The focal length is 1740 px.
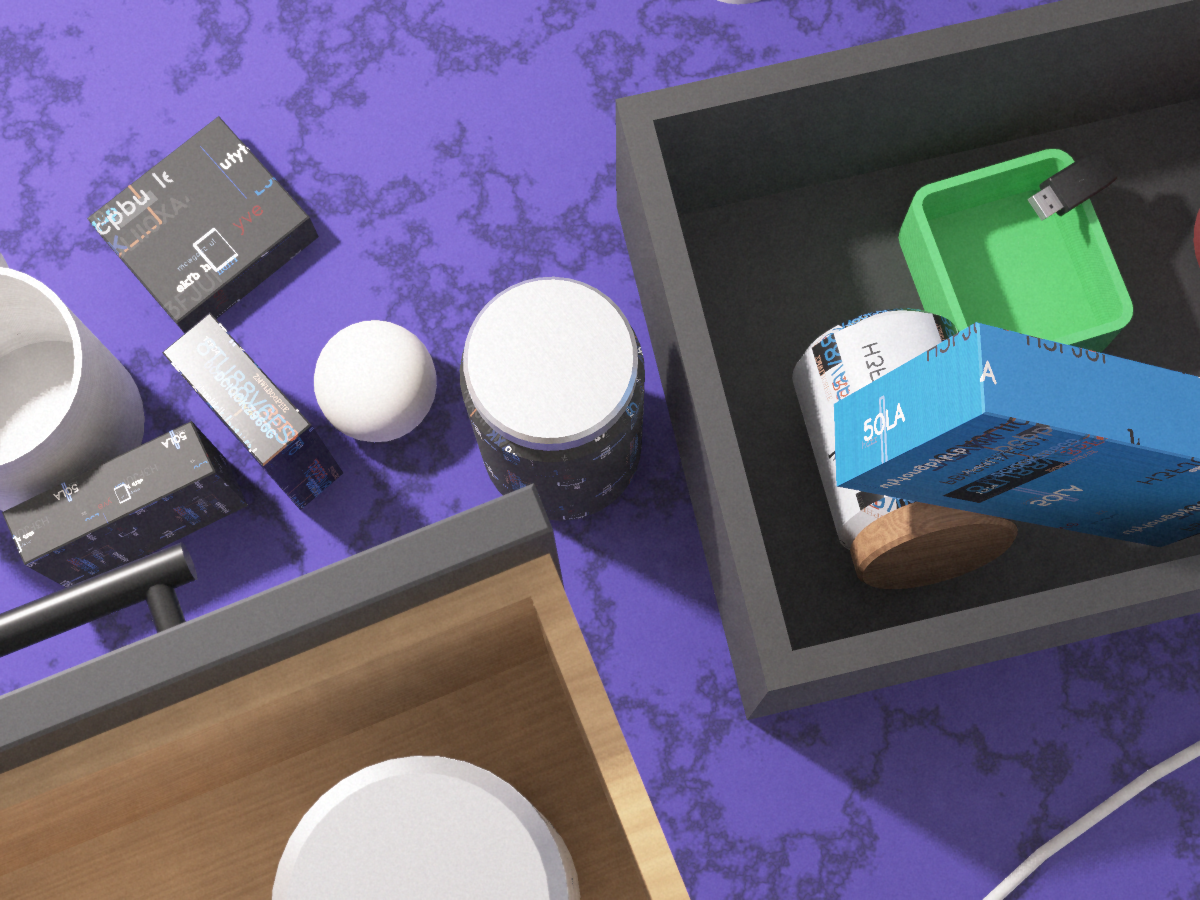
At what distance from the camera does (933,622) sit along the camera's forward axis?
68.9 cm

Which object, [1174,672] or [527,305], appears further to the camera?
[1174,672]

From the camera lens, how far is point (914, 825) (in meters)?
0.787

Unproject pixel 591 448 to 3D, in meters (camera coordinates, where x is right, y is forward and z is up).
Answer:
(-0.003, 0.705, 0.001)

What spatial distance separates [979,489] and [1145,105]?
0.275 metres

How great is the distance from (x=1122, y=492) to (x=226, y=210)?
43.3 cm

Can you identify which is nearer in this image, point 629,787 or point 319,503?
point 629,787

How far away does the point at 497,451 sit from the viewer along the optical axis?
0.720 meters

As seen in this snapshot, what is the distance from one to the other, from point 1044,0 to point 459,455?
0.378 m

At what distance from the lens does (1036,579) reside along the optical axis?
81.0 cm

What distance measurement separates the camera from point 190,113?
2.877 feet

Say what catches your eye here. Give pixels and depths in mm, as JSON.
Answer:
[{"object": "ball", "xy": [375, 381], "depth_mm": 783}]

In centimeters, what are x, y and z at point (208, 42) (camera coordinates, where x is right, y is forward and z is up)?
(-20.0, 88.6, 20.8)

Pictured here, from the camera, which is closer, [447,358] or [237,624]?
[237,624]

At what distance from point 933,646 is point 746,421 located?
0.596 feet

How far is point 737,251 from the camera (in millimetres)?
852

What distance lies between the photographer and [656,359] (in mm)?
836

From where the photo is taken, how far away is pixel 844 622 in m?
0.807
